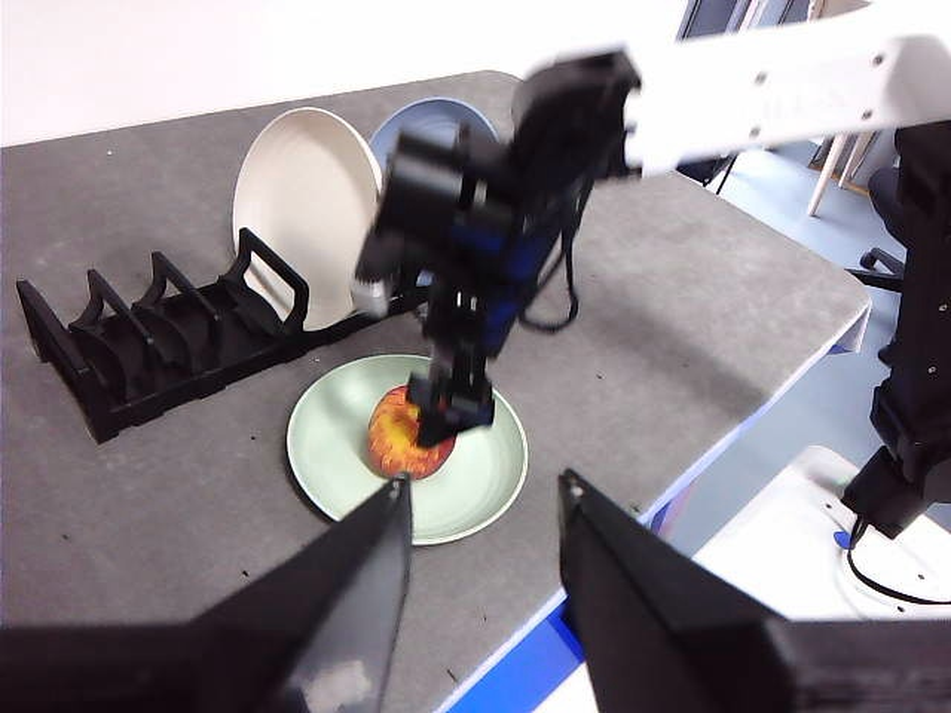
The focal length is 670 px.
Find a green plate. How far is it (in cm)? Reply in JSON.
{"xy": [477, 483], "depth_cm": 56.4}
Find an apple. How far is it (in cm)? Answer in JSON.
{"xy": [394, 422], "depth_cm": 51.2}
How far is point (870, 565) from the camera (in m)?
0.598
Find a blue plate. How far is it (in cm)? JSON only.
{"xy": [437, 118], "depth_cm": 72.9}
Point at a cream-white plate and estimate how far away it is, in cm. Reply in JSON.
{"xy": [308, 178], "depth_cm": 64.4}
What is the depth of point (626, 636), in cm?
9.1
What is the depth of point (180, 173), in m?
0.812
